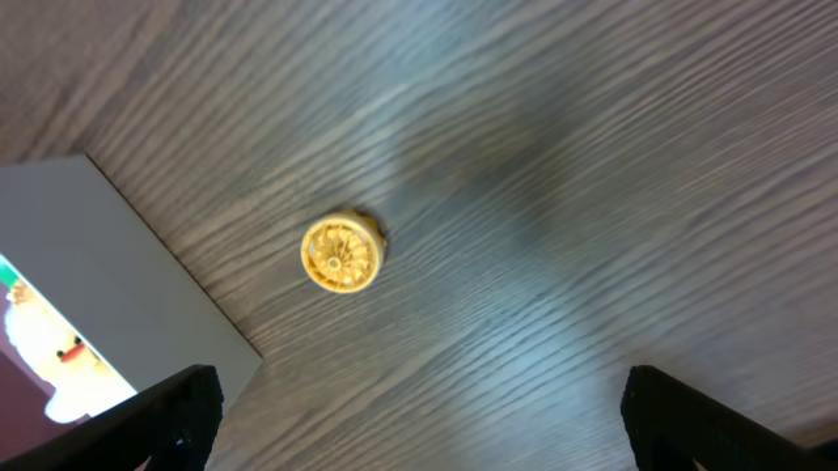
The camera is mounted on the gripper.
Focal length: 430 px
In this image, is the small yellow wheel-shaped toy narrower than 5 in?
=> Yes
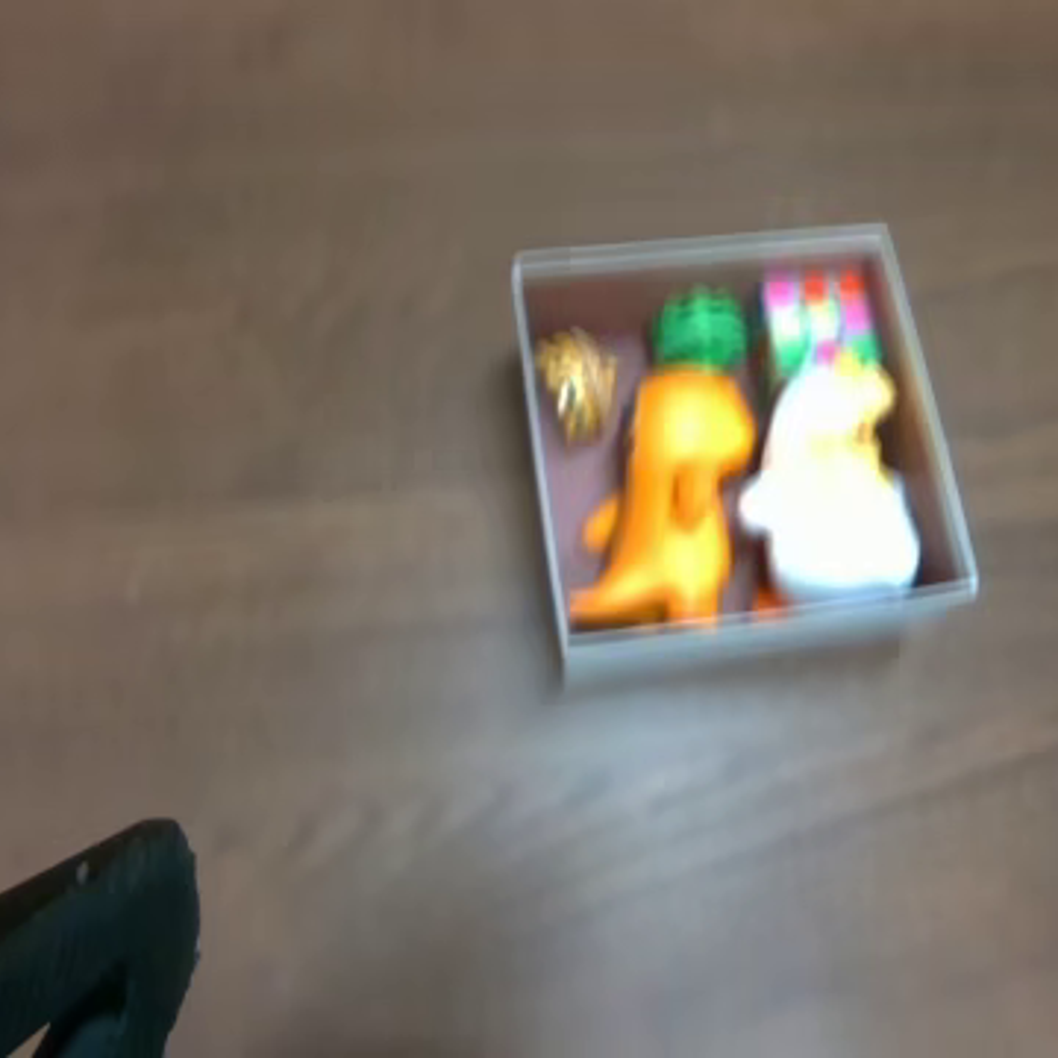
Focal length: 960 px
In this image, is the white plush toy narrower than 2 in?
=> No
